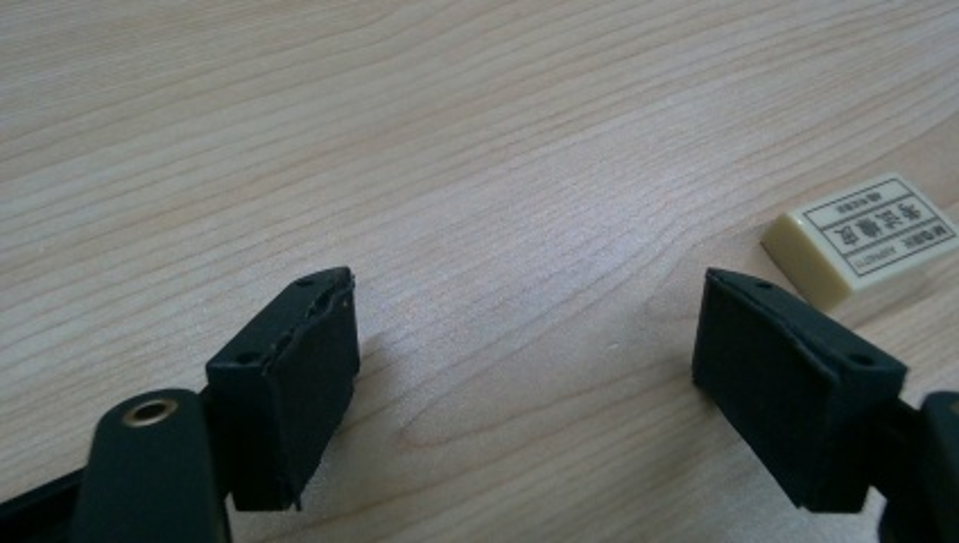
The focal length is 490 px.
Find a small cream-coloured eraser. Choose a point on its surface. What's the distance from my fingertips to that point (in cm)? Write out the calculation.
Where the fingertips would meet: pixel (521, 304), depth: about 11.4 cm
Small cream-coloured eraser: pixel (847, 243), depth: about 10.6 cm
Ahead = object depth - fingertip depth = 10.6 - 11.4 = -0.8 cm
Right of the fingertips: about 7.1 cm
Down from the fingertips: about -1.4 cm
Straight-line distance = sqrt(ahead^2 + right^2 + down^2) = sqrt((-0.8)^2 + 7.1^2 + (-1.4)^2) = 7.3 cm
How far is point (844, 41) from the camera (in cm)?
15.8
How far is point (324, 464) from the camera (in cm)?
9.8
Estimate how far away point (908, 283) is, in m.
0.116
